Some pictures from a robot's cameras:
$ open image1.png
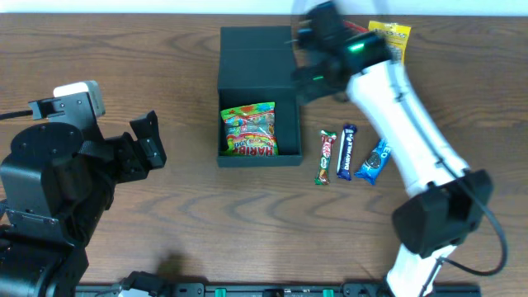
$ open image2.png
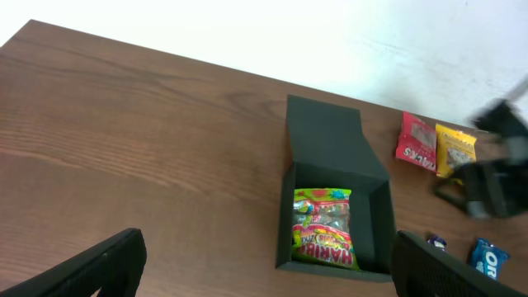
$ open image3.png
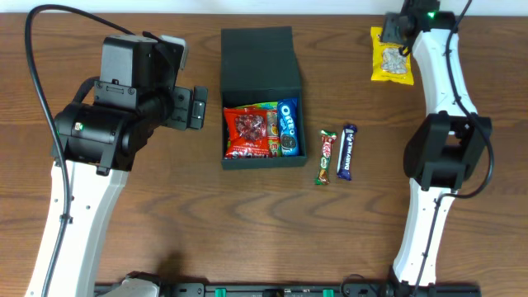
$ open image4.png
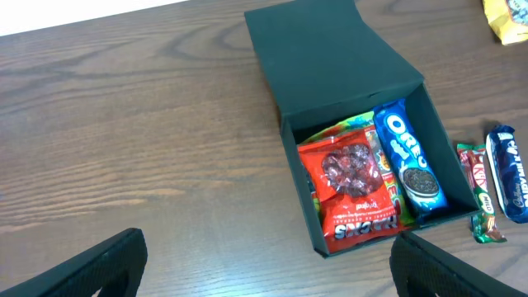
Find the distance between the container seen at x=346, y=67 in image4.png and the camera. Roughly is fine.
Maybe 40 centimeters.
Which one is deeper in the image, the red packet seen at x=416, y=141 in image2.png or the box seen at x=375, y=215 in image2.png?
The red packet.
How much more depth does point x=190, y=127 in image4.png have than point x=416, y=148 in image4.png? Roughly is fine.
6 centimeters behind.
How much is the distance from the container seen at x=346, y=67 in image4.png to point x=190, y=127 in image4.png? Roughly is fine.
Around 26 centimeters, point to point.
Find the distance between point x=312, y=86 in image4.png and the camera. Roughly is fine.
Estimated at 38 centimeters.
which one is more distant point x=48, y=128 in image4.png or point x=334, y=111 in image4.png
Point x=48, y=128 in image4.png is farther.
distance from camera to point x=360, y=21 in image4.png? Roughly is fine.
I'd say 47 centimeters.
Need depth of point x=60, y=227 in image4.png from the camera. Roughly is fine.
It's roughly 40 centimeters from the lens.
